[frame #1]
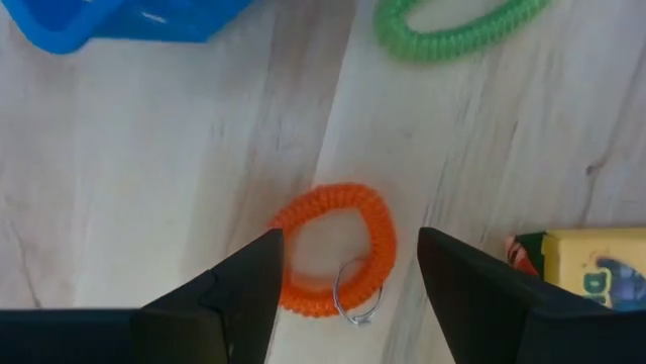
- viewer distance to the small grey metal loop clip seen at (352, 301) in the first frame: 121 millimeters
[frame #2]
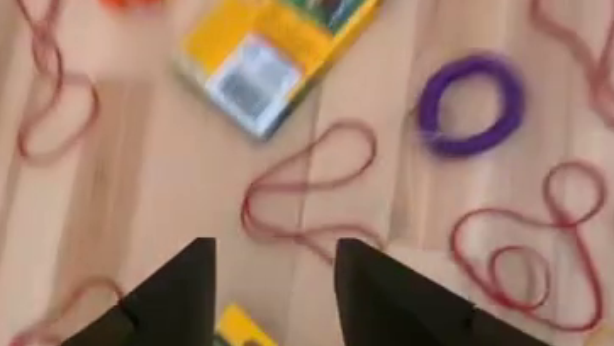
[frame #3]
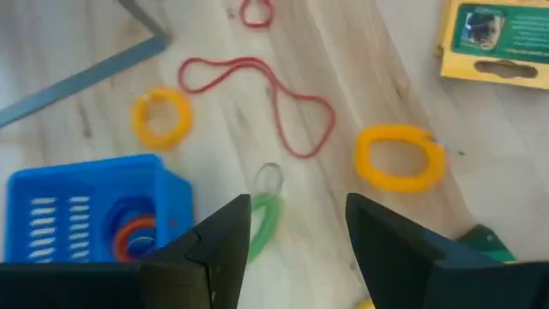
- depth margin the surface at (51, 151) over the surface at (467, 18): 74 millimeters
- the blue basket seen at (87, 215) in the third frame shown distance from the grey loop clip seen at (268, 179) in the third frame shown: 151 millimeters
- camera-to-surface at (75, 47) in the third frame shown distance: 253 millimeters
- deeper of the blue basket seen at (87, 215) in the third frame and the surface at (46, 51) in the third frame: the surface at (46, 51) in the third frame
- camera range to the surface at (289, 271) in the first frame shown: 126 millimeters
